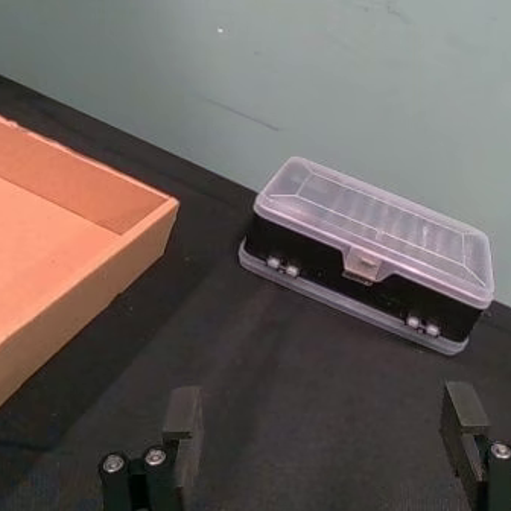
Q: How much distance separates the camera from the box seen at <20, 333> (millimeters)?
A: 230 mm
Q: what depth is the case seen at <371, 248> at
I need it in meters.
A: 0.360 m
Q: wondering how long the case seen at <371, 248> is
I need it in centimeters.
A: 15.1 cm
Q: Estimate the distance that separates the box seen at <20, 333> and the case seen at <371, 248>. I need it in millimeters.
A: 204 mm
